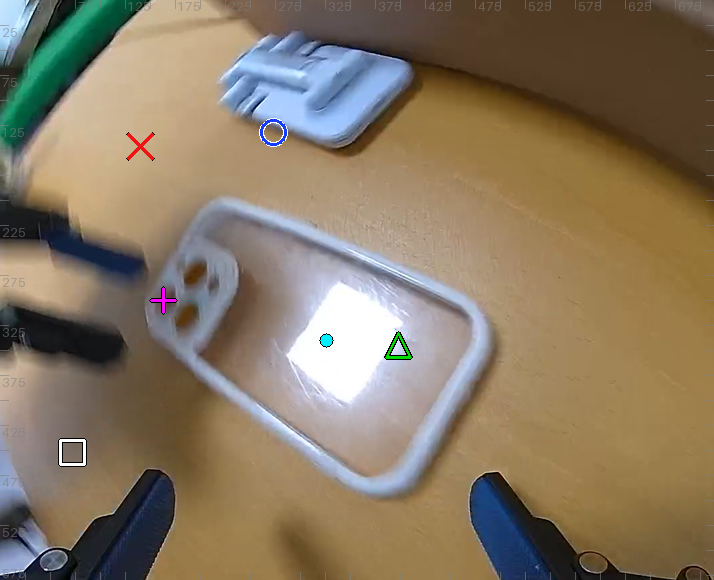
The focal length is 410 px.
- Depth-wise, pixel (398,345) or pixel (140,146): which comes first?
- Pixel (398,345).
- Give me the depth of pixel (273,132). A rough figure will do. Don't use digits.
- One hundred eighty-nine millimetres.
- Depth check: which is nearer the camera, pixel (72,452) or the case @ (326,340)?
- The case @ (326,340).
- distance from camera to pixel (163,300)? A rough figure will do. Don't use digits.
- One hundred sixty-five millimetres.
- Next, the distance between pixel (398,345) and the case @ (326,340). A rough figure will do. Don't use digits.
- Twenty-five millimetres.
